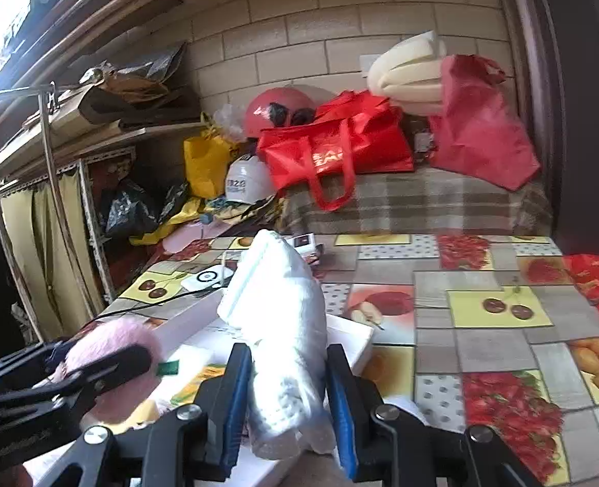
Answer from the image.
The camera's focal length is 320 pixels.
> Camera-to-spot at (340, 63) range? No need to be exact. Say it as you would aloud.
One hundred two centimetres
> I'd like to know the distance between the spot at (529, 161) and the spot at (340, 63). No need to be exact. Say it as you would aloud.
Seventy-four centimetres
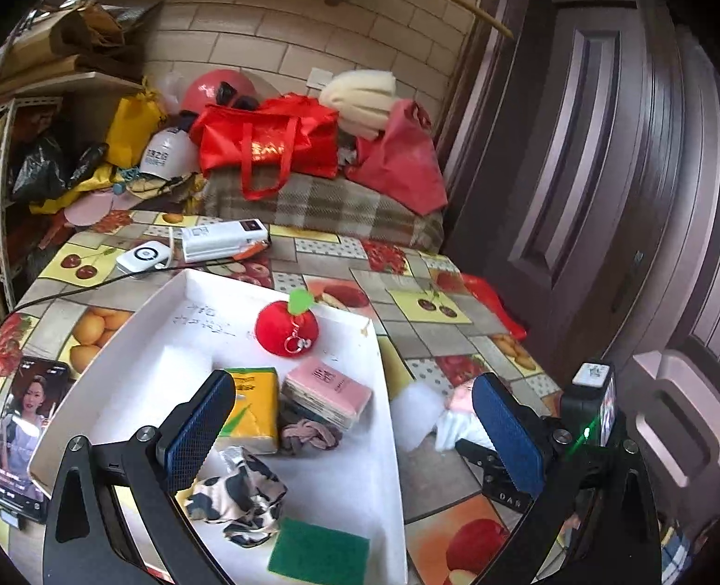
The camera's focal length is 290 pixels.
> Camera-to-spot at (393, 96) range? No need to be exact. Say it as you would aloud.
Seventy-three centimetres
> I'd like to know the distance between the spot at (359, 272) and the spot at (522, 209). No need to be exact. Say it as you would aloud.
Sixty-eight centimetres
